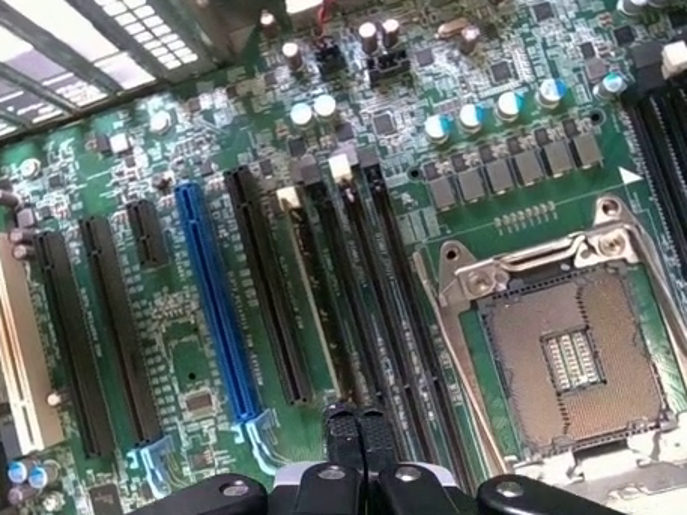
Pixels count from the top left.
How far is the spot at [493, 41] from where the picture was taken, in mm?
219mm
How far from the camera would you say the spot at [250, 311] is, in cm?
22.2cm
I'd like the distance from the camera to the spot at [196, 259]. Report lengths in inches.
8.4in
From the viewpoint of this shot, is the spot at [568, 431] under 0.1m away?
No
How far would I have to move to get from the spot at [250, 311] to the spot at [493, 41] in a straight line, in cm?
13.4cm
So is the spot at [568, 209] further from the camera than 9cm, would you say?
Yes
